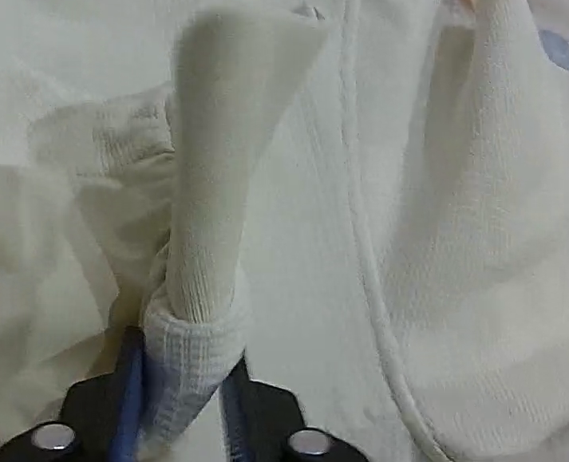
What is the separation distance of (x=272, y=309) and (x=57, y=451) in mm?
111

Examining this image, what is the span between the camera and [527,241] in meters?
0.220

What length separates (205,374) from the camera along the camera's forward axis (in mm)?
104

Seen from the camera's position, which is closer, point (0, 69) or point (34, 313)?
point (34, 313)

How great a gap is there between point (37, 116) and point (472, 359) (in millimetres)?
199

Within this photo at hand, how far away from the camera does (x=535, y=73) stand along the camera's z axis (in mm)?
243

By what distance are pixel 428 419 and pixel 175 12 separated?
0.658 ft

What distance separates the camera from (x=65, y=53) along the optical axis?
0.176m

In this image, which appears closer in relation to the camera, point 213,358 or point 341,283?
point 213,358

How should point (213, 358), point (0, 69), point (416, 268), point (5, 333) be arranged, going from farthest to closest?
1. point (416, 268)
2. point (0, 69)
3. point (5, 333)
4. point (213, 358)

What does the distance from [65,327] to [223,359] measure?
0.203ft

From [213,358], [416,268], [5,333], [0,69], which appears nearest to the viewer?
[213,358]

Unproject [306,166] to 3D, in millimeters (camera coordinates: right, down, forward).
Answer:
(9, -26, 198)

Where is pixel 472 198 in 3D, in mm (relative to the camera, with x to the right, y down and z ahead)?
(88, -15, 217)

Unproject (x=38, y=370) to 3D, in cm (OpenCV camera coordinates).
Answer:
(-7.4, 4.4, 13.3)

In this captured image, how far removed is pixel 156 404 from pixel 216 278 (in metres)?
0.038

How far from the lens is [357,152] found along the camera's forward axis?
20.9 centimetres

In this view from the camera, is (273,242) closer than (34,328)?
No

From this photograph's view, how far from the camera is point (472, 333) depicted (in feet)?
0.654

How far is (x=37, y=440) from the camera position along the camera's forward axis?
72 millimetres

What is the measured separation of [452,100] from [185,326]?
0.644ft

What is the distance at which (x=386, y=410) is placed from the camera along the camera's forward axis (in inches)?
7.04

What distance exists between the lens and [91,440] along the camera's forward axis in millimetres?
77
